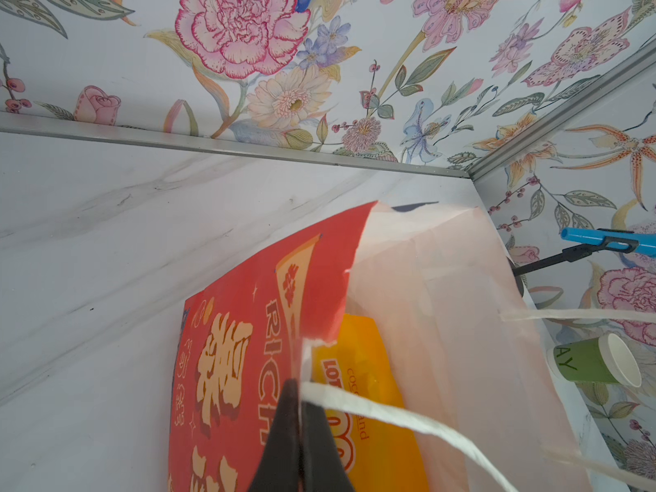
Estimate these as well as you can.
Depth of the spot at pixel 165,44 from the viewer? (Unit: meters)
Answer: 0.300 meters
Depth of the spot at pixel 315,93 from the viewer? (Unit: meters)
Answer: 0.445 meters
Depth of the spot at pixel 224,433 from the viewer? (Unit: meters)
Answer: 0.126 meters
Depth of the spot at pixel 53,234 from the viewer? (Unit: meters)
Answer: 0.266 meters
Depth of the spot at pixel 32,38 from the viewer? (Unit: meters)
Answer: 0.249 meters
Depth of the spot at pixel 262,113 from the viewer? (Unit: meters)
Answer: 0.436 meters
